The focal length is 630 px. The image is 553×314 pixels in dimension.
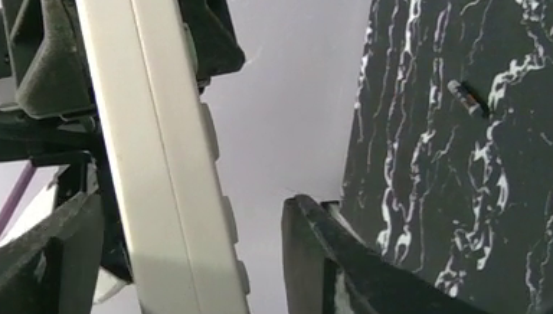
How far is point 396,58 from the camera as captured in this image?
2.078ft

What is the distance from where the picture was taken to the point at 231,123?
2.352 feet

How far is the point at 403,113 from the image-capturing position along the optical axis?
61.7 cm

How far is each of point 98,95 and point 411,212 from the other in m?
0.509

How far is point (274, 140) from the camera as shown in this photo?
0.738m

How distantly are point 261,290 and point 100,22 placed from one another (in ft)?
2.348

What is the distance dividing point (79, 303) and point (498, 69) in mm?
420

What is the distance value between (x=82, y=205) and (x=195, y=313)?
3.8 cm

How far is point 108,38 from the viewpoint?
0.116m

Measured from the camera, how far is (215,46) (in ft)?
0.574

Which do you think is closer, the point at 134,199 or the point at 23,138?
the point at 134,199

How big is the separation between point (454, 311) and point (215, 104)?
636 millimetres

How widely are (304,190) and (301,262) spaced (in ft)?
2.167

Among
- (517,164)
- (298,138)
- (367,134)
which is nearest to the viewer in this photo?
(517,164)

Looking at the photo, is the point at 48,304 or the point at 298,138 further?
the point at 298,138

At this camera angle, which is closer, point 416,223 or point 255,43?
point 416,223

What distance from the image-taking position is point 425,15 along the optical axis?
58.3 centimetres

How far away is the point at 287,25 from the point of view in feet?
2.282

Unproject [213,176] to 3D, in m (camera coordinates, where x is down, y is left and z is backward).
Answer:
(0.004, 0.012, -0.115)

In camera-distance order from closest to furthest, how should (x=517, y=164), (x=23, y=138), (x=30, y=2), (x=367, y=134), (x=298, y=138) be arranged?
1. (x=30, y=2)
2. (x=23, y=138)
3. (x=517, y=164)
4. (x=367, y=134)
5. (x=298, y=138)

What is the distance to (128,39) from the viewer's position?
116 millimetres

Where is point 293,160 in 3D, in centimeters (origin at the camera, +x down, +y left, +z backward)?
(0.4, -1.8, -75.3)

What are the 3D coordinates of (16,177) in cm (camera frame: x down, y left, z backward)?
(2.3, 28.8, -66.9)
